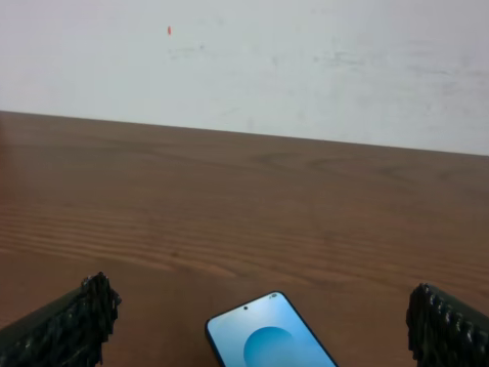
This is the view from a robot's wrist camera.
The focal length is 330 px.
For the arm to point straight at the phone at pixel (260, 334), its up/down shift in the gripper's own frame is six inches down.
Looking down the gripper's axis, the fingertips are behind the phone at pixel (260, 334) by four inches.
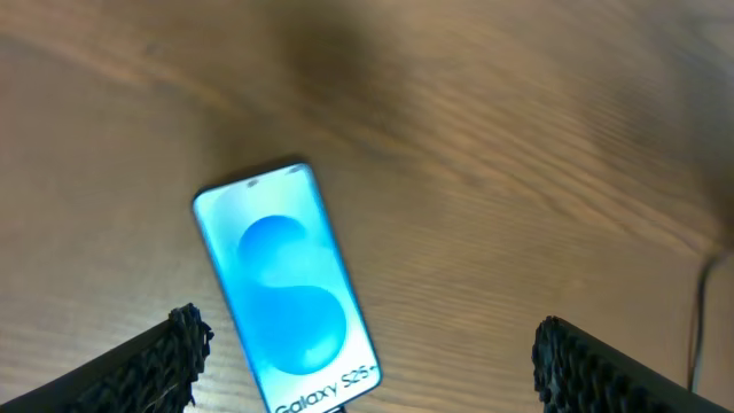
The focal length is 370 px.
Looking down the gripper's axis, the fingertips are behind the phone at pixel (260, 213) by five inches.
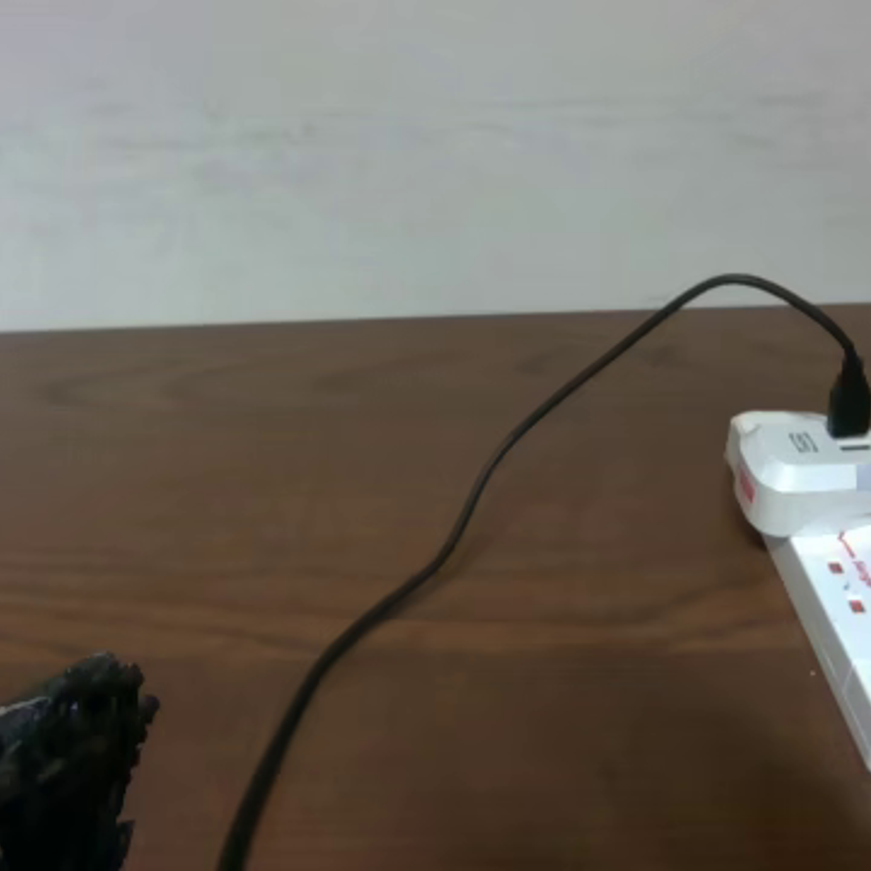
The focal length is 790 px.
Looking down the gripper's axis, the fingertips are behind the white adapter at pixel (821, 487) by nine inches.
